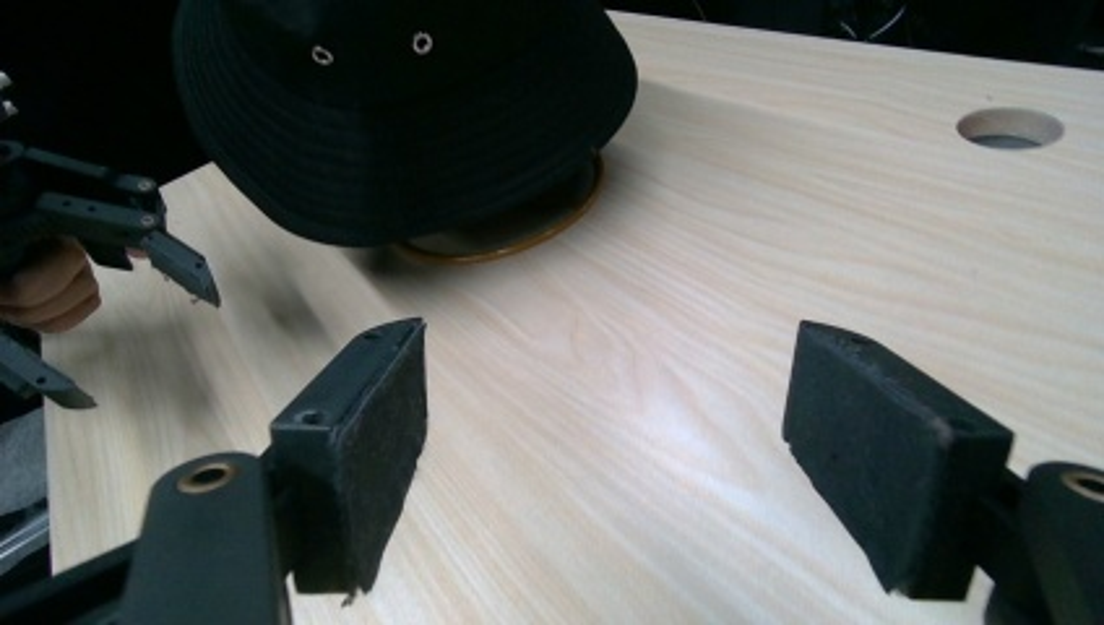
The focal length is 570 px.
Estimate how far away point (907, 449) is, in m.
0.070
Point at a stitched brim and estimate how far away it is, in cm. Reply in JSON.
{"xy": [384, 175], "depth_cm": 27.1}
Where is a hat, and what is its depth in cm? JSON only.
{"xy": [391, 115], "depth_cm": 26.0}
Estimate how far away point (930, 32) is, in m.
1.600
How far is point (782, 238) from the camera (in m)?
0.301
